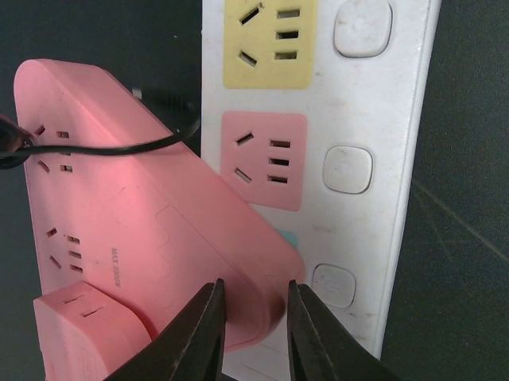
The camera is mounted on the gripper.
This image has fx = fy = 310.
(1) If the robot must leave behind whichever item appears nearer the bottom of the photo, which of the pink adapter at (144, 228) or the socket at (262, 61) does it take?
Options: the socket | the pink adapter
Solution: the socket
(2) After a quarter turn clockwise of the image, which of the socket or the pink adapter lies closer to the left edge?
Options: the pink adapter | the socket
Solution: the pink adapter
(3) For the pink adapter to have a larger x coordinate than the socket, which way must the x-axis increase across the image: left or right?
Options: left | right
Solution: left
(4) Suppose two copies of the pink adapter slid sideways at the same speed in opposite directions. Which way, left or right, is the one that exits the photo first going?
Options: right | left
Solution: left
